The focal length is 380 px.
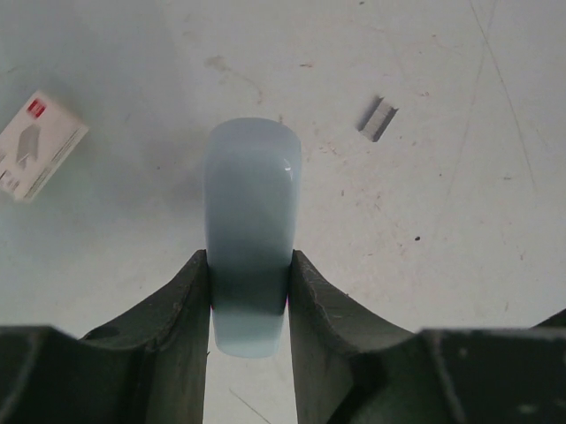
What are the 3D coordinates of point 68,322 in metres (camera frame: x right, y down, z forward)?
(-0.132, 0.068, 0.223)

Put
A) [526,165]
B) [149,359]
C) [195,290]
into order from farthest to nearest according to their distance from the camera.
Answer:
[526,165] → [195,290] → [149,359]

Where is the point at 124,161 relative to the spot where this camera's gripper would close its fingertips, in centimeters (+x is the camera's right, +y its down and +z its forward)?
(-8.2, -4.9, 7.2)

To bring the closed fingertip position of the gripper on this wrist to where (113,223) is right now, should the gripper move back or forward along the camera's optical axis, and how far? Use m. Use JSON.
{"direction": "forward", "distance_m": 0.075}

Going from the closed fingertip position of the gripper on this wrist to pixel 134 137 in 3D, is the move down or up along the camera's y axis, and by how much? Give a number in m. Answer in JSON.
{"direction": "up", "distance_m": 0.063}

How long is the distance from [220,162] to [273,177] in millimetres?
15

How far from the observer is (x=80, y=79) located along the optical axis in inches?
8.32

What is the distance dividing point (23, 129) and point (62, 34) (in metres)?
0.062

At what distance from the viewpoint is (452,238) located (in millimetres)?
275

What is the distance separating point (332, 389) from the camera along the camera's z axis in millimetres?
67

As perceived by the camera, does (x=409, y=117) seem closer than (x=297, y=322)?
No

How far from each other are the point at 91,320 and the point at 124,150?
107mm

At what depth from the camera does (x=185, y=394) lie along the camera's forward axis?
87 mm

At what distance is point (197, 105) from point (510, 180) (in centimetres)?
22.3

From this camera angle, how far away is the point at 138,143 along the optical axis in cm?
22.2

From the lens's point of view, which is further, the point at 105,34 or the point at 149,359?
the point at 105,34

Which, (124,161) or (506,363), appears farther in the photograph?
(124,161)

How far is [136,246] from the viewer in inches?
8.97

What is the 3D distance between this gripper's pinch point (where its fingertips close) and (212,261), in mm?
30

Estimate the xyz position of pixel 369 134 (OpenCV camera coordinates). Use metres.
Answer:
(0.056, -0.051, 0.253)

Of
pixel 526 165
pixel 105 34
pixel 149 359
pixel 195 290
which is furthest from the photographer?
pixel 526 165

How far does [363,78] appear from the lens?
0.249m

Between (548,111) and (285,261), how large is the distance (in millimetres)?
259

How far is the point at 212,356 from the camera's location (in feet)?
0.805

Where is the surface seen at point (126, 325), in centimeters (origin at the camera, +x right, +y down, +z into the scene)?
(-3.2, 2.3, 7.5)

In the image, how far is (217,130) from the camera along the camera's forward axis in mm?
105

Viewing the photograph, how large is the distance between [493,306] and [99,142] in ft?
0.964
